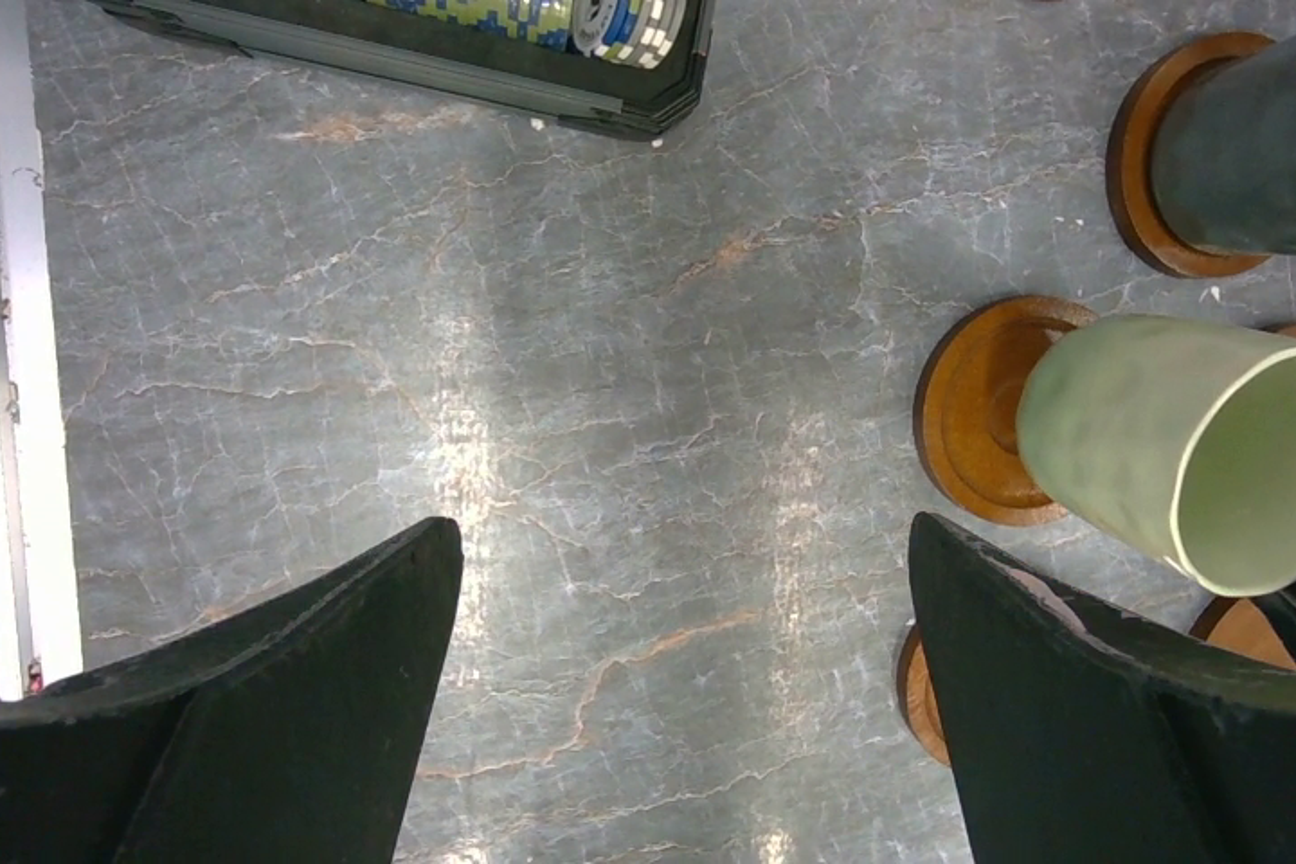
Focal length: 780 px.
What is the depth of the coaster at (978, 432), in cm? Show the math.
Physical span: about 10.4 cm
Opposite edges: (979, 517), (1014, 295)
Span in pixels = sqrt((1014 - 979)^2 + (517 - 295)^2) = 225 px
Depth = focal length * physical span / span in pixels = 780 * 10.4 / 225 = 36.1 cm
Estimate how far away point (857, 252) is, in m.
0.349
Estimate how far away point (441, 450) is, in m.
0.333
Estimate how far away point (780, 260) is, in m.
0.343
